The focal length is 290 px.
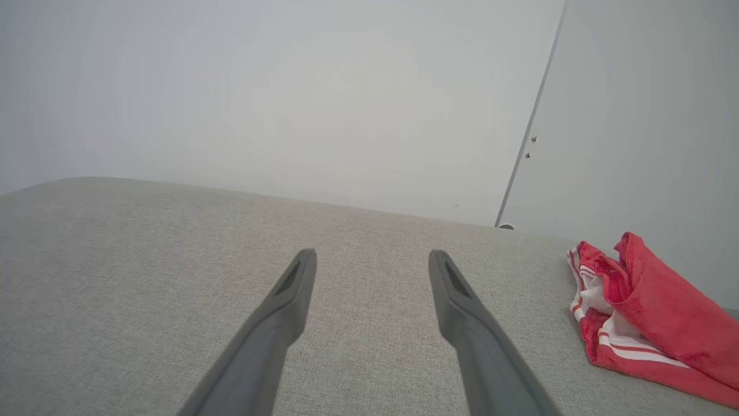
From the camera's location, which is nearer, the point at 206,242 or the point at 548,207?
the point at 206,242

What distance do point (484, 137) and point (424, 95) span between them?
158 millimetres

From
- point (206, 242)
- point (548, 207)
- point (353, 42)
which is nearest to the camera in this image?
point (206, 242)

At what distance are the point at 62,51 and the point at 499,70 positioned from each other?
0.98 metres

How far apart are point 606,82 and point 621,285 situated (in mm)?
576

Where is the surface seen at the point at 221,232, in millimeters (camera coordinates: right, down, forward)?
(-190, 34, 368)

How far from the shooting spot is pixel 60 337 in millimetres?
223

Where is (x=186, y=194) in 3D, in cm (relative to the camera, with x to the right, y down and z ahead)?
(-31.0, -2.0, 48.1)

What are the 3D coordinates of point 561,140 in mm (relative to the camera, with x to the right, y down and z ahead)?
(466, -159, 684)

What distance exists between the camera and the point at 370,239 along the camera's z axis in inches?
15.01

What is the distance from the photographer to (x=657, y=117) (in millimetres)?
641

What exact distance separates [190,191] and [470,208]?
1.931ft

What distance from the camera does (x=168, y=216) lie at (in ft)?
1.32

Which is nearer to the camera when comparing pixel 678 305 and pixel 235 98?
pixel 678 305

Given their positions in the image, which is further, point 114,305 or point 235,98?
point 235,98

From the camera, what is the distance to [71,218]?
1.288ft

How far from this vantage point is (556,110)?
0.66 metres

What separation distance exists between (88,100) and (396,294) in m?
0.88

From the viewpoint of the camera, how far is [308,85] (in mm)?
610

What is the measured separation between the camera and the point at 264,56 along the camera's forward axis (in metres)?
0.59

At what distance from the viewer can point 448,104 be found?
60.3cm

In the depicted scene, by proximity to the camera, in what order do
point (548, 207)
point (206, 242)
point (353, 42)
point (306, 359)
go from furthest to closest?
point (548, 207), point (353, 42), point (206, 242), point (306, 359)

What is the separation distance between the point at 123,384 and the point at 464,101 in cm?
65.1
